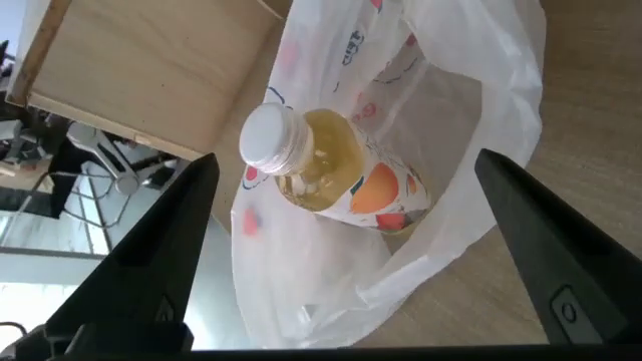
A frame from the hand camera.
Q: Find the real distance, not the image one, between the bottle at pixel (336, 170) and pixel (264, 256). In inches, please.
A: 4.6
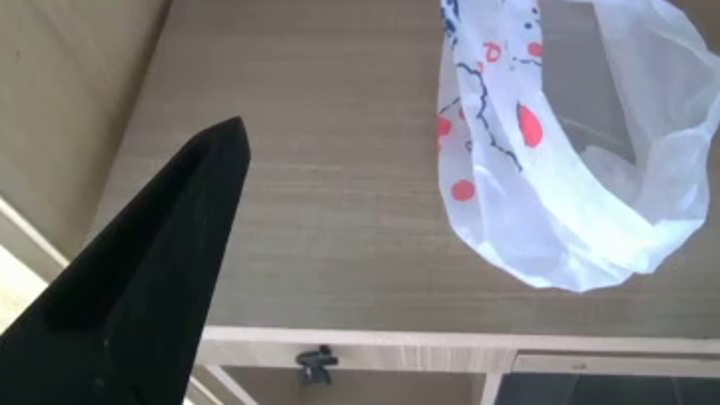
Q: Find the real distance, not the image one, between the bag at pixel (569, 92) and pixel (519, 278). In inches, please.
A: 7.2
